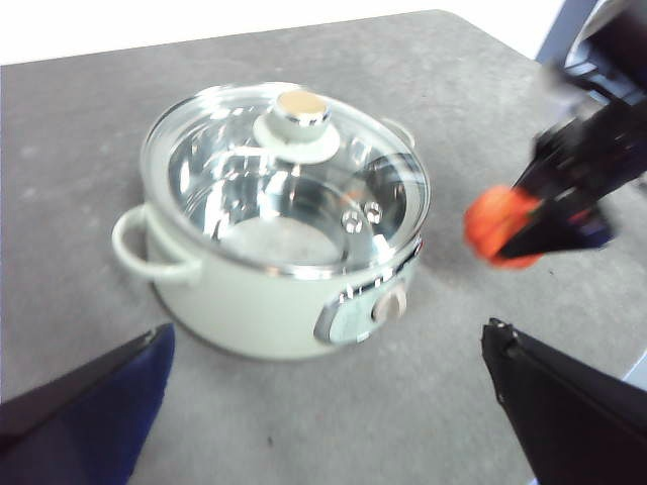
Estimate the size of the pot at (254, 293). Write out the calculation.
Actual span ≈ 22.4 cm
Edges: (141, 175), (412, 270)
Apparent span = √((412 − 141)² + (270 − 175)²) = 287 px
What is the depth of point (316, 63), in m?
0.82
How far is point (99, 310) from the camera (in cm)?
41.9
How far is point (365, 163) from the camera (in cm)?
47.4
